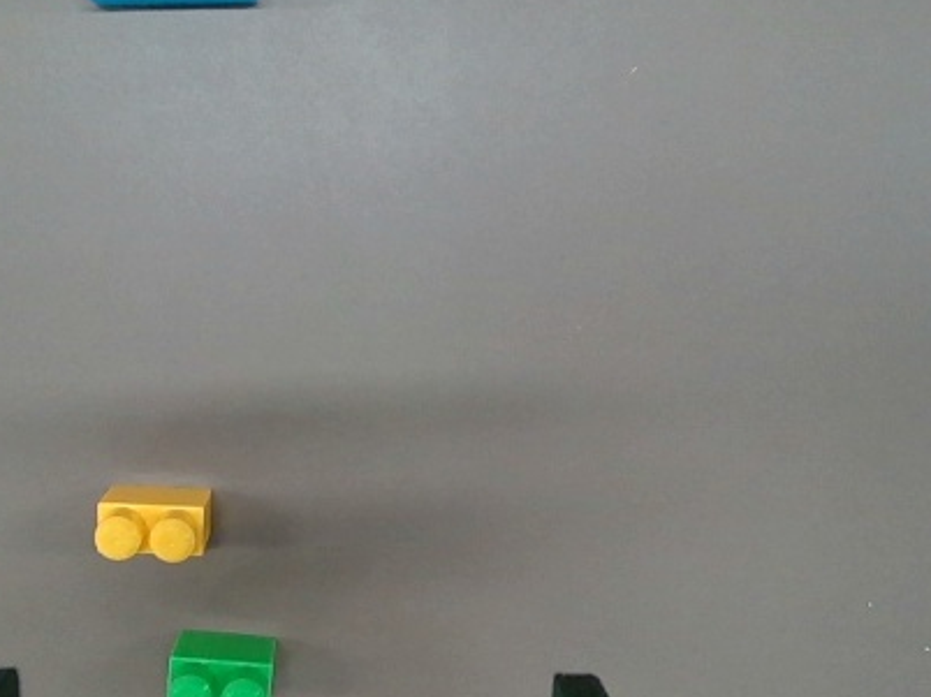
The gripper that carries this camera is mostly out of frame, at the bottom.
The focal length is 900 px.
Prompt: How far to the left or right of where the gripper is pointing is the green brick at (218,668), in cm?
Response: Left: 6.8cm.

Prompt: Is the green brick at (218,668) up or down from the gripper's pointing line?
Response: Down.

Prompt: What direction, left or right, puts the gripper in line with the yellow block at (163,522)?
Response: Left.

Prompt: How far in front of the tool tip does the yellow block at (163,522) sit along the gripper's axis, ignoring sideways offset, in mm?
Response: Roughly 348mm.

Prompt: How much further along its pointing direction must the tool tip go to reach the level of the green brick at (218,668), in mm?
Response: Roughly 362mm.

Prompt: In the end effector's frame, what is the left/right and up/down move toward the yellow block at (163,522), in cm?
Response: Left: 9.6cm, then down: 6.6cm.

